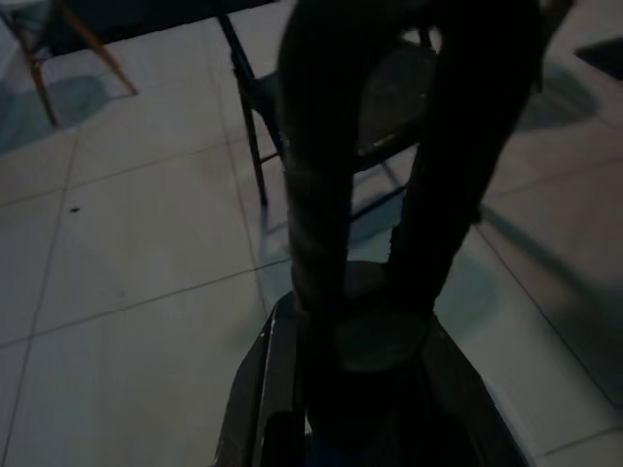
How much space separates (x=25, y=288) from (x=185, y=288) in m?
0.438

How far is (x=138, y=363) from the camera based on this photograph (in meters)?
0.851

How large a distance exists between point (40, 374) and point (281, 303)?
3.332ft

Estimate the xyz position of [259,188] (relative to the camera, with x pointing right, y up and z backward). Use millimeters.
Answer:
(-135, 109, -1050)

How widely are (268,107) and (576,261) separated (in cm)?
71.9

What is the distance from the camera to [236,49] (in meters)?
0.705

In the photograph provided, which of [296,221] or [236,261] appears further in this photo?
[236,261]

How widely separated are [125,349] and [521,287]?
863 millimetres

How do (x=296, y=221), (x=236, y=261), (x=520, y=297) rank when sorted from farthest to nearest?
(x=236, y=261), (x=520, y=297), (x=296, y=221)

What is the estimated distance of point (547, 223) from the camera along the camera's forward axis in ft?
2.988

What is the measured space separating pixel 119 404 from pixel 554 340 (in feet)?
2.855

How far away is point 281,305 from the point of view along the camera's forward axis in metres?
0.088

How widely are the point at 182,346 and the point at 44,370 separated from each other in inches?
12.21

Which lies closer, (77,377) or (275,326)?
(275,326)

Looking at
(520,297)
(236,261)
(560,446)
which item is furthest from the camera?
(236,261)

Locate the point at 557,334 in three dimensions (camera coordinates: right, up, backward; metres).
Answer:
(0.479, -0.203, -0.767)

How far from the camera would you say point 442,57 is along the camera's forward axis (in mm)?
53

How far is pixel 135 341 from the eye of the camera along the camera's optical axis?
2.899 feet

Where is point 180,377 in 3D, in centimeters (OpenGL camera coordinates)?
(-26.8, -30.7, -81.9)

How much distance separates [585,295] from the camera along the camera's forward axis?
80.2cm

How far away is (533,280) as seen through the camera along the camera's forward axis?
0.832 metres

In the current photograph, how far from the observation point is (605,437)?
0.656 metres

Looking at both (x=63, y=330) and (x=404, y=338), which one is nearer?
(x=404, y=338)
